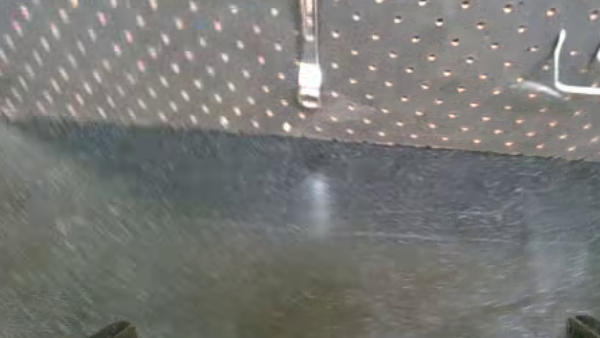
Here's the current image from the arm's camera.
Query: What is the distance between the camera and the spot at pixel (425, 35)? (in centimeters) Tell me briefly.
Result: It's roughly 27.8 cm from the lens.
Query: Has the spot at pixel (353, 291) got more than 52 cm of space between it and the camera?
Result: no
Query: Distance of the spot at pixel (350, 244) from camera < 10 cm?
Result: no
Query: Can you measure the spot at pixel (92, 243) to the spot at pixel (353, 291)? (in centimeters) Tell me briefly.
Result: About 19.9 cm, straight-line.
Query: The spot at pixel (371, 109) from the spot at pixel (425, 35), distance? (in centimeters) Tell me briefly.
Result: Just about 7.5 cm.
Query: Can you tell if the spot at pixel (92, 243) is more than 20 cm away from the camera?
Result: yes
Query: does the spot at pixel (374, 112) sit further than 20 cm away from the lens
Result: yes
